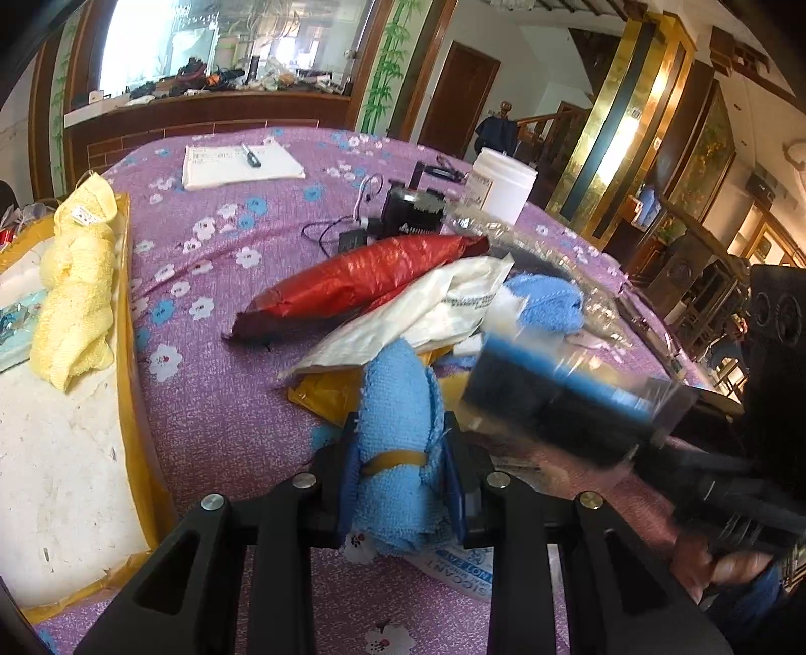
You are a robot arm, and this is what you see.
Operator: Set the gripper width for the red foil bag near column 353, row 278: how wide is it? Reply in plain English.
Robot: Measured across, the red foil bag near column 353, row 278 comes to 1.1 in.
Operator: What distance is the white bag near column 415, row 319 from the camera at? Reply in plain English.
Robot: The camera sees the white bag near column 415, row 319 at a depth of 4.7 in.
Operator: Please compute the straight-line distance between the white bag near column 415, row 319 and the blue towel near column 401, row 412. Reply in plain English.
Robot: Straight-line distance, the white bag near column 415, row 319 to the blue towel near column 401, row 412: 1.5 in.
